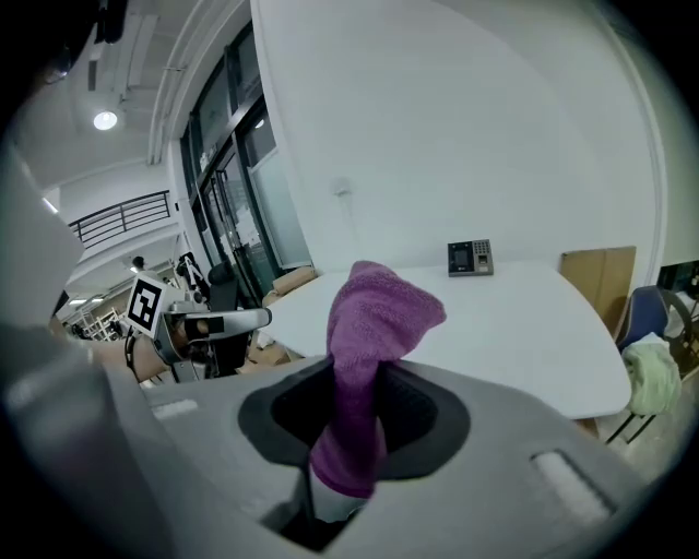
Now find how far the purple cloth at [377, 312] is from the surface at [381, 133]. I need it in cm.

93.0 centimeters.

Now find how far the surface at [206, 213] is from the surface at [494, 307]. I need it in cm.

394.5 centimeters.

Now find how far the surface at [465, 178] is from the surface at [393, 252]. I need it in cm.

51.0 centimeters.

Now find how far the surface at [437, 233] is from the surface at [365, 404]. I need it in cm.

82.1 centimeters.

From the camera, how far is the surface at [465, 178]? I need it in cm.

58.2 centimeters.

